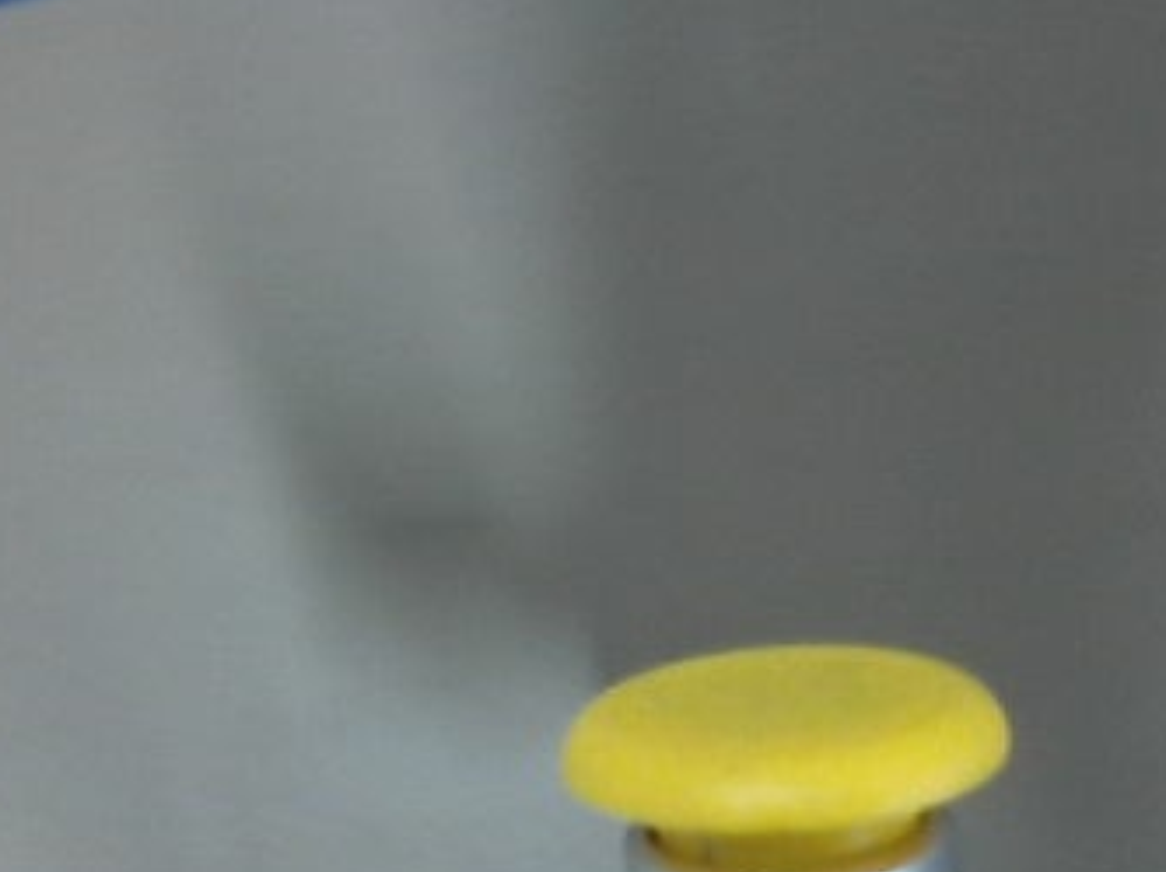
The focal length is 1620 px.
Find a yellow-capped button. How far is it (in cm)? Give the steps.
Position in the image: (782, 737)
Edge pixels: (561, 765), (1003, 765)
Apparent size = 1003 - 561 = 442 px
Real size ~ 4.0 cm
Distance = focal length * real size / apparent size = 1620 * 4.0 / 442 = 14.7 cm
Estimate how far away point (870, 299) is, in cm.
20.8
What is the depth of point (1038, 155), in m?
0.206
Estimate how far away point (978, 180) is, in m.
0.206
